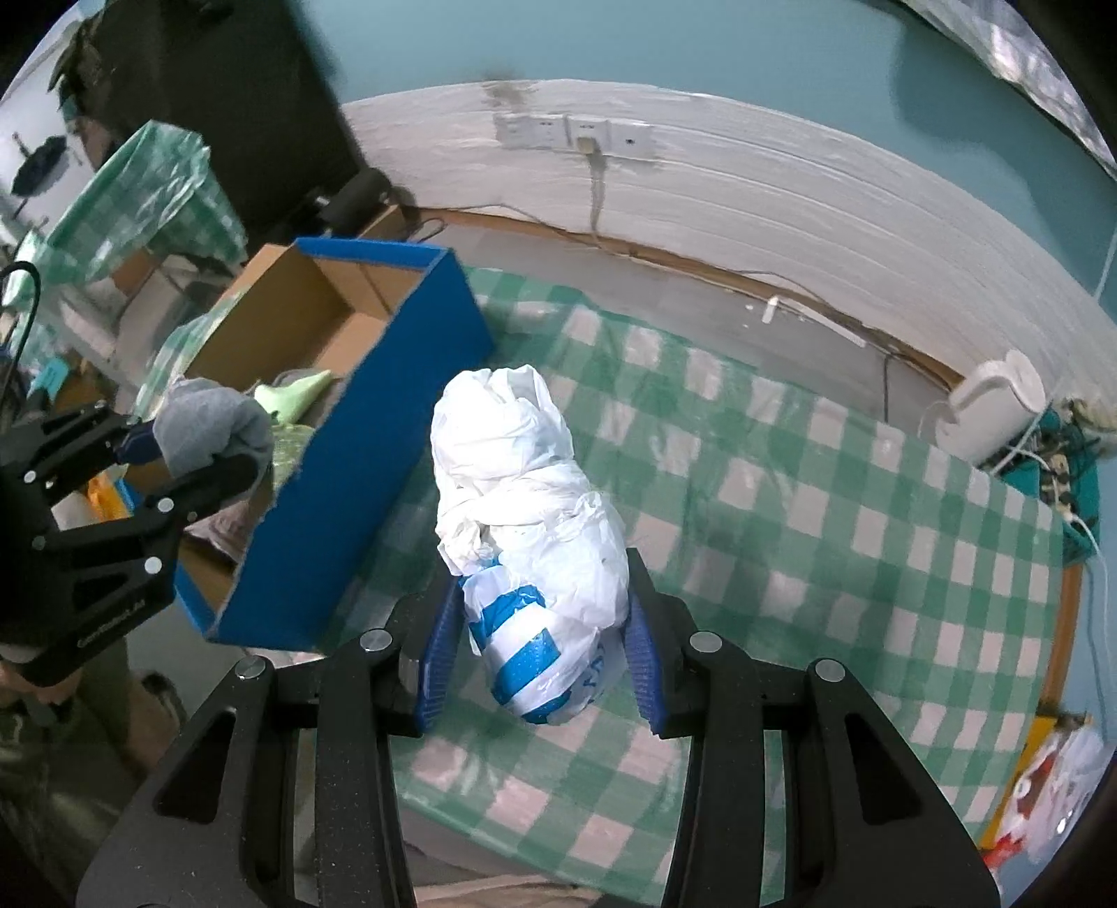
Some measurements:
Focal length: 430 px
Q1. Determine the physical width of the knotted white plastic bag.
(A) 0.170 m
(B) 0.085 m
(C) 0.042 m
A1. (C)

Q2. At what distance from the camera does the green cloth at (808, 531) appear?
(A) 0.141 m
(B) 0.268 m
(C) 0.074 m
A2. (B)

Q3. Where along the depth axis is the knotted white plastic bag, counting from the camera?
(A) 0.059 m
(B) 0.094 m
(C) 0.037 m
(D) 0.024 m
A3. (B)

